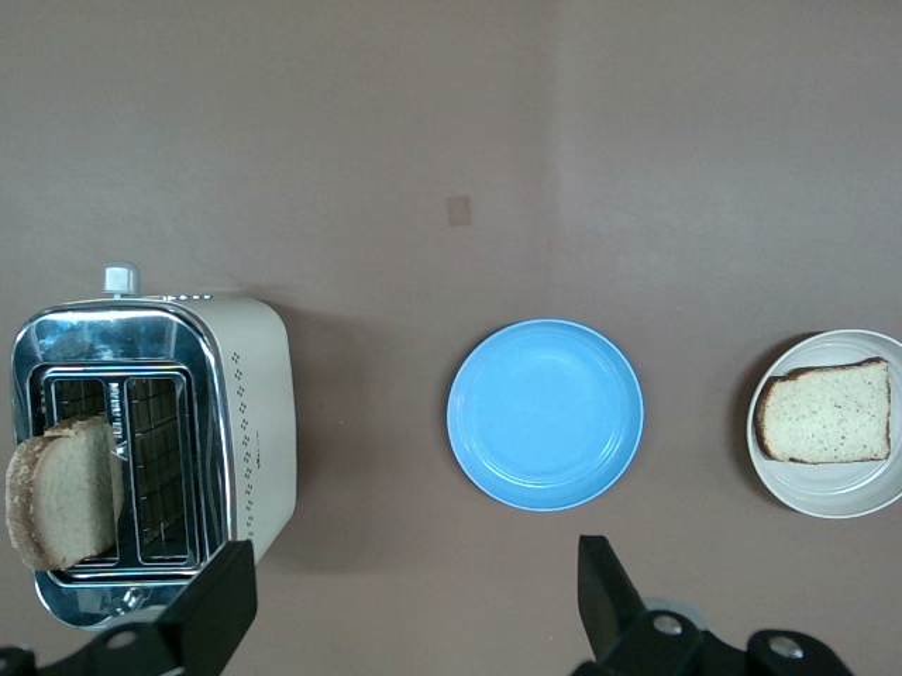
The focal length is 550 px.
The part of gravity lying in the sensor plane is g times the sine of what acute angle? 5 degrees.
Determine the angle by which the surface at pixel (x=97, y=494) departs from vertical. 8 degrees.
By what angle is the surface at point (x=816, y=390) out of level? 2 degrees.
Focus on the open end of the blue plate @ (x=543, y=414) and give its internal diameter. 18 cm.
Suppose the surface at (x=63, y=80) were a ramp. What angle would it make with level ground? 0 degrees.
